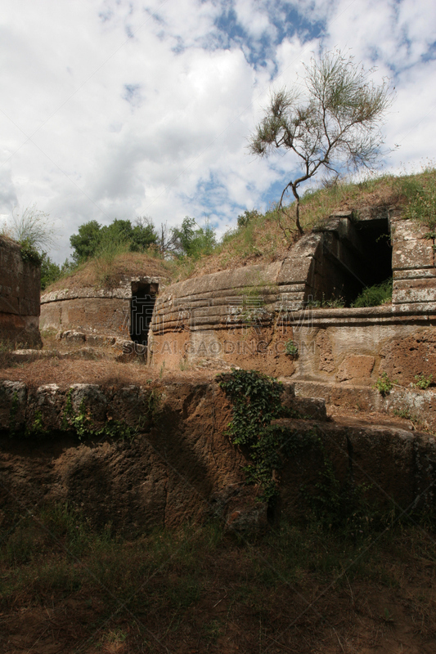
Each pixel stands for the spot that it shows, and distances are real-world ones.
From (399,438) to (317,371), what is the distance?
2.15 metres

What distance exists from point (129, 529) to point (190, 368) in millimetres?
1949

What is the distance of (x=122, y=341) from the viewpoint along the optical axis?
10.7 metres

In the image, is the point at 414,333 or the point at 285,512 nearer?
the point at 285,512

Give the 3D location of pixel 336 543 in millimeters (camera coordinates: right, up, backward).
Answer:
(969, -1768, -3412)

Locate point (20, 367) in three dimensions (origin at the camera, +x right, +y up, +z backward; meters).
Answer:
(-1.96, -0.40, -4.13)

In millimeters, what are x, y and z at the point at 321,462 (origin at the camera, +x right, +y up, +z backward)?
(924, -1204, -3713)

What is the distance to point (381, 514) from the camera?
3668 mm

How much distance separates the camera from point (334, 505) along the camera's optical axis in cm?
364

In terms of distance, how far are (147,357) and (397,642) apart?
740 centimetres

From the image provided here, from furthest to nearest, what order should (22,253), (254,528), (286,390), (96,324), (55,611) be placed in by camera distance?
(96,324), (22,253), (286,390), (254,528), (55,611)

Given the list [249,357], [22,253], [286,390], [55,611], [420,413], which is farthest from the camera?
[22,253]

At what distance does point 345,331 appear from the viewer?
5820mm

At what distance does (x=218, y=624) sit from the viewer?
101 inches

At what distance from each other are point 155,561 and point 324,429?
69.8 inches

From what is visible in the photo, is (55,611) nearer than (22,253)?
Yes

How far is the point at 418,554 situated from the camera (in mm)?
3309

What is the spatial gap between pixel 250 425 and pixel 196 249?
6.68m

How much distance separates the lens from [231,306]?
6.75 metres

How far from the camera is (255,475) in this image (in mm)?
3705

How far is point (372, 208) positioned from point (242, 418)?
520 centimetres

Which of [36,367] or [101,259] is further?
[101,259]

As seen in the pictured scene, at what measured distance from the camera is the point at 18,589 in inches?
104
